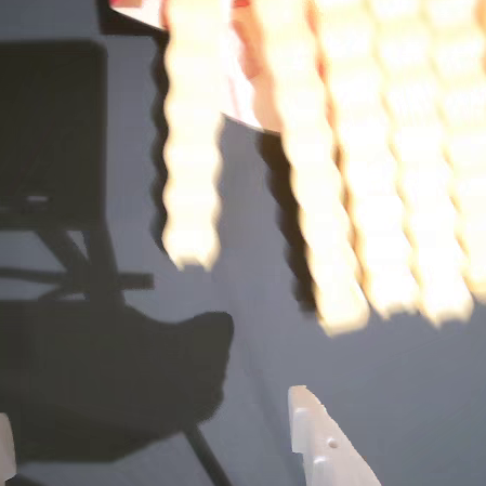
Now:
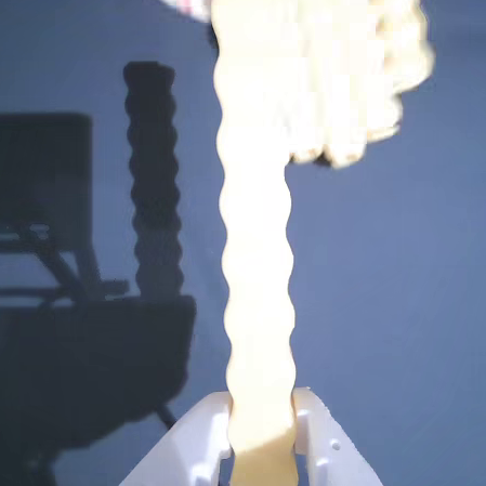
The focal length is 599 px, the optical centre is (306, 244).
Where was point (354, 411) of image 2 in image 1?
out of view
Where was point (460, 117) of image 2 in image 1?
out of view
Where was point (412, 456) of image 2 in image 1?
out of view
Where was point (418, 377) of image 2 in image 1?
out of view
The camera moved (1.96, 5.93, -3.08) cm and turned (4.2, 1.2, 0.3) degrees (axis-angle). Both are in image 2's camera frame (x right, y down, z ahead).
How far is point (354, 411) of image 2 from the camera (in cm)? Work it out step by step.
Match in image 1: out of view, so can't triangulate
Depth ≈ 19.3 cm
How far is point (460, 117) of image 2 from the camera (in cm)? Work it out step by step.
Match in image 1: out of view, so can't triangulate
Depth ≈ 18.6 cm
